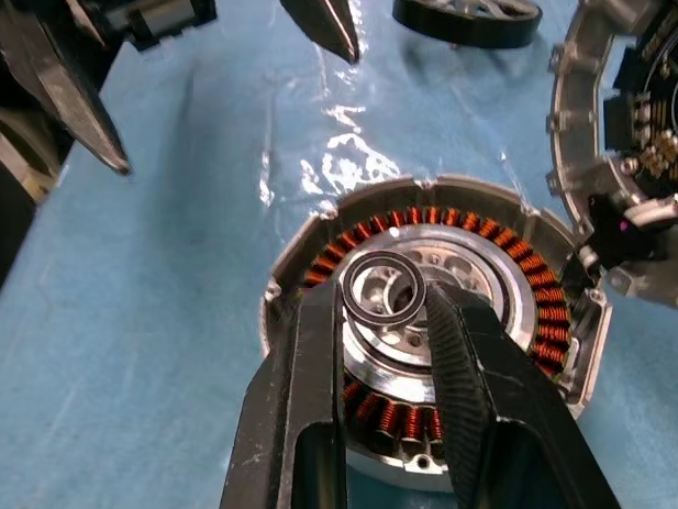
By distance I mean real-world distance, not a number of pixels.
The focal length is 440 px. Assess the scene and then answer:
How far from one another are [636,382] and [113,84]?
1.121 feet

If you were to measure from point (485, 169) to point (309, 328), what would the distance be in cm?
14.9

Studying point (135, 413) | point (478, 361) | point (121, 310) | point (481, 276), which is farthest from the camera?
point (121, 310)

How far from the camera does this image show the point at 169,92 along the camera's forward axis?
0.280m

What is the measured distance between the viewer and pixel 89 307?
0.180 metres

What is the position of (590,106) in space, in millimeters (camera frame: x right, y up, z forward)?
(65, 38, 112)

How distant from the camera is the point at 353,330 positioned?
0.113m

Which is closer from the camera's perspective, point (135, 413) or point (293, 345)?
point (293, 345)

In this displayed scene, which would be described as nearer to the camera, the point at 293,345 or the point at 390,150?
the point at 293,345

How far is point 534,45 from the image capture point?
0.833 feet

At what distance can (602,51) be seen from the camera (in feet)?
0.343

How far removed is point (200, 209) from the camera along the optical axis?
0.207m

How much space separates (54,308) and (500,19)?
0.255 metres

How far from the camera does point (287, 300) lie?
0.416 ft

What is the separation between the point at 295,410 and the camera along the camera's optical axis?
60mm

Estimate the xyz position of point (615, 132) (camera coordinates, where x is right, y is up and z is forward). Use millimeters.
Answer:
(69, 31, 108)

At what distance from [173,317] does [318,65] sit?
0.183m

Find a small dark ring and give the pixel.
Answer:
[384, 288]
